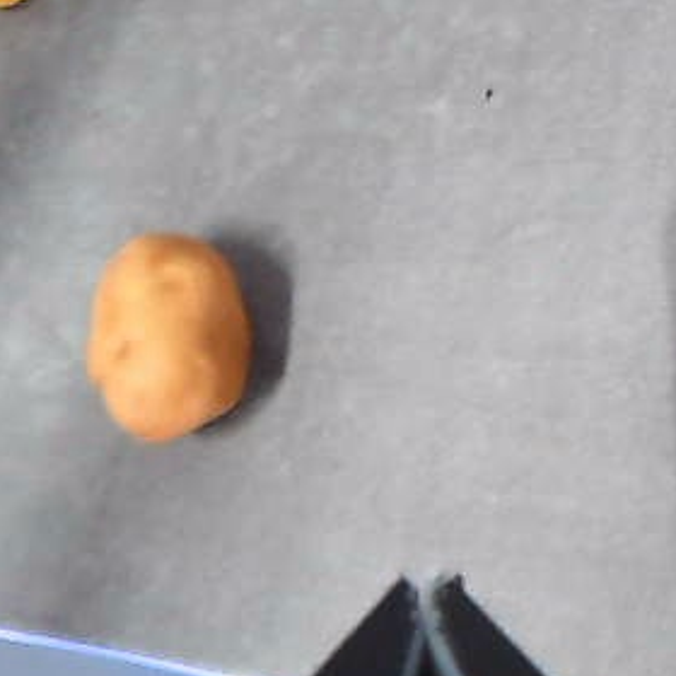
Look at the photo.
Operator: What distance separates the orange-brown potato near (x=170, y=339) from the camera? Use centimetres. No need to be exact.
Robot: 42 cm, roughly.
Operator: Can I get the width of the orange-brown potato near (x=170, y=339)? Use centimetres. No need to be exact.
Robot: It's about 6 cm across.
